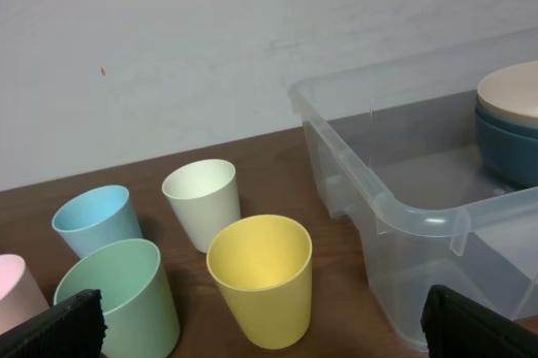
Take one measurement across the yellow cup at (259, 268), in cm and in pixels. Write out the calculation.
True size: about 9.8 cm
Edge pixels: (259, 216), (259, 345)
Apparent size = 345 - 216 = 129 px
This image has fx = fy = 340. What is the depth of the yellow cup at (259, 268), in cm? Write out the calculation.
Distance from the camera = focal length * true size / apparent size = 340 * 9.8 / 129 = 25.8 cm
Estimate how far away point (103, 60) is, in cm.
52.3
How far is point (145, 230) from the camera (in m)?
0.43
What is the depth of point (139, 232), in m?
0.35
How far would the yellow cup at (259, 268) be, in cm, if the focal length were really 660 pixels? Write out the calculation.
Distance from the camera = focal length * true size / apparent size = 660 * 9.8 / 129 = 50.1 cm
